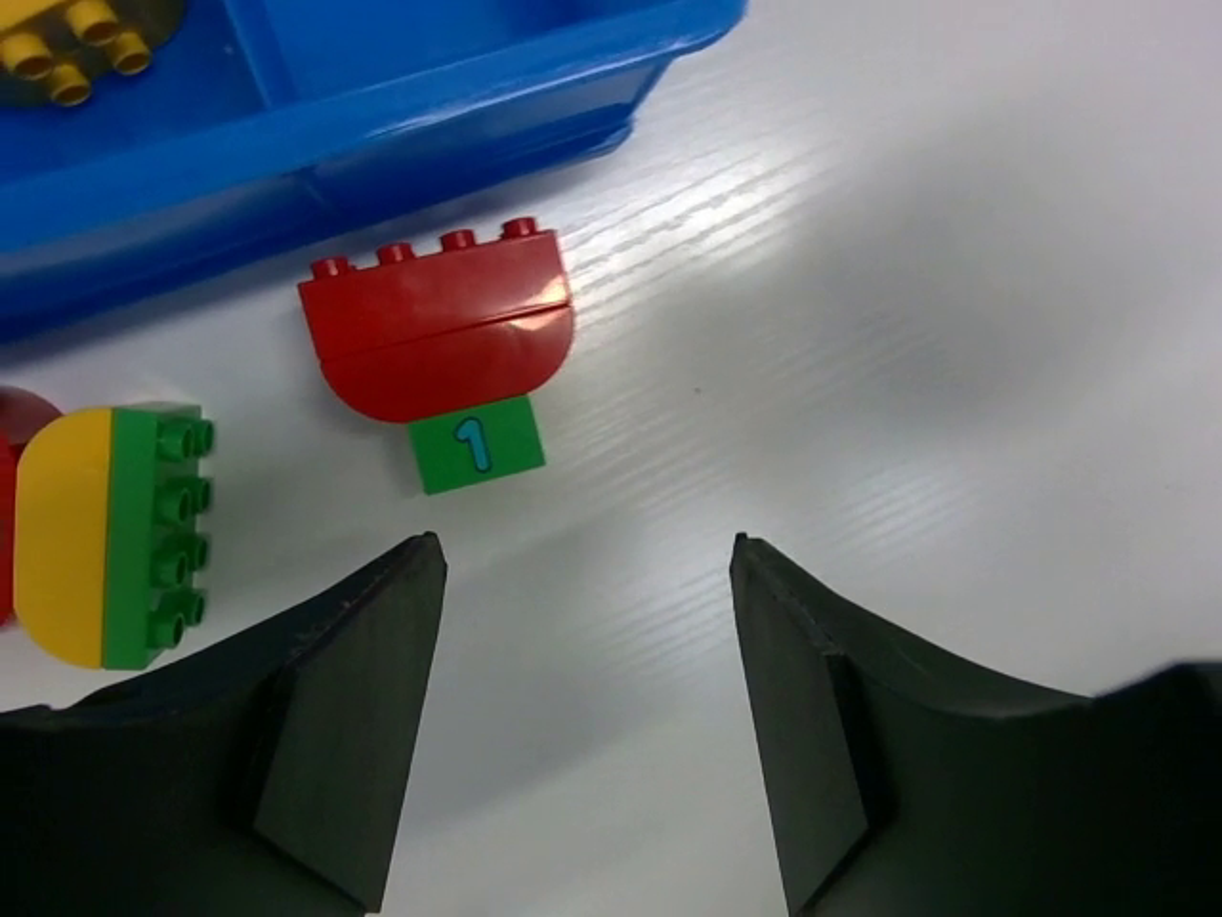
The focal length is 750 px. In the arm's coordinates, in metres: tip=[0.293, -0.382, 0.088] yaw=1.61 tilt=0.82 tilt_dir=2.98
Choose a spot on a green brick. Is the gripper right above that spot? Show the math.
Green brick: at (482, 444)
Spot straight below the gripper: (540, 504)
Gap right in the picture ≈ -0.018 m
Gap up in the picture ≈ 0.020 m
Picture right, in the arm's axes = (cos(yaw), sin(yaw)) = (cos(1.61), sin(1.61)) = (-0.039, 0.999)
Picture up, in the arm's axes = (-sin(yaw), cos(yaw)) = (-0.999, -0.039)
Move = gap right × picture right + gap up × picture up = -0.018 × (-0.039, 0.999) + 0.020 × (-0.999, -0.039) = (-0.019, -0.019) m
Goal = tip + move = (0.293, -0.382) + (-0.019, -0.019) = (0.274, -0.401) m
Length of the move = √((-0.019)² + (-0.019)²) = 0.027 m
Lined up (within 0.02 m)? 0.027 ≥ 0.02, so no
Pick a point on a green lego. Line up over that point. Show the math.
Green lego: at (159, 440)
Spot straight below the gripper: (540, 504)
Gap right in the picture ≈ -0.093 m
Gap up in the picture ≈ 0.022 m
Picture right, in the arm's axes = (cos(yaw), sin(yaw)) = (cos(1.61), sin(1.61)) = (-0.039, 0.999)
Picture up, in the arm's axes = (-sin(yaw), cos(yaw)) = (-0.999, -0.039)
Move = gap right × picture right + gap up × picture up = -0.093 × (-0.039, 0.999) + 0.022 × (-0.999, -0.039) = (-0.018, -0.094) m
Goal = tip + move = (0.293, -0.382) + (-0.018, -0.094) = (0.275, -0.476) m
Length of the move = √((-0.018)² + (-0.094)²) = 0.096 m
Lined up to begin with (within 0.02 m)? 0.096 ≥ 0.02, so no
